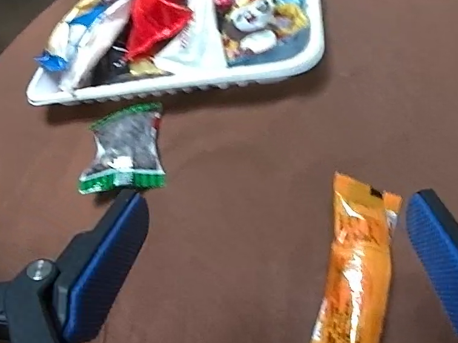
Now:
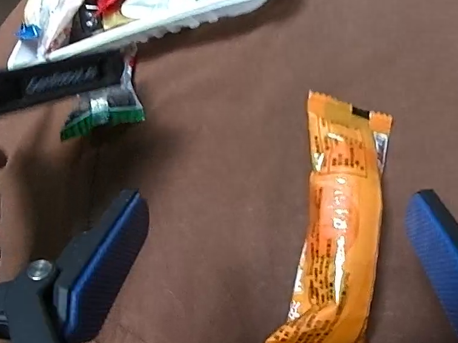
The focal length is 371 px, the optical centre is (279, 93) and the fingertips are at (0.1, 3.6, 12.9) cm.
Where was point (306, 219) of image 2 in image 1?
[325, 279]
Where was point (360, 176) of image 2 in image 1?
[376, 250]
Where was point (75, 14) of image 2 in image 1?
[104, 55]
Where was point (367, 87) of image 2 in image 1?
[382, 167]
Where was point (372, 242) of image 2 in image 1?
[382, 302]
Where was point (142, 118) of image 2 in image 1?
[163, 184]
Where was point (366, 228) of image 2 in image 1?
[378, 291]
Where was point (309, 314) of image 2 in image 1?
out of view
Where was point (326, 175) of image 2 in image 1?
[347, 247]
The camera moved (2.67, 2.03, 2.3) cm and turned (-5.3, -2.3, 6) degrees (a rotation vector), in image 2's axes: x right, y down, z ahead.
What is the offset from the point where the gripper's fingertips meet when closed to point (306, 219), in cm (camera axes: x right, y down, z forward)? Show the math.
Same point in image 1: (325, 279)
Lens distortion: too large to triangulate
Depth ≈ 15.4 cm
Right of the camera ≈ 1.2 cm
Down from the camera ≈ 5.5 cm
From the fingertips = (right, down, depth) - fingertips = (1.2, 5.5, 15.4) - (0.1, 3.6, 12.9) = (1.1, 1.9, 2.5) cm
Would the fingertips close on that exact spot? no
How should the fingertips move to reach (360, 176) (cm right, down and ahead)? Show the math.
Same point in image 1: (376, 250)
Lens distortion: too large to triangulate
Depth ≈ 14.0 cm
Right of the camera ≈ 3.2 cm
Down from the camera ≈ 3.3 cm
From the fingertips = (right, down, depth) - fingertips = (3.2, 3.3, 14.0) - (0.1, 3.6, 12.9) = (3.1, -0.3, 1.1) cm
Would the fingertips close on that exact spot? maybe
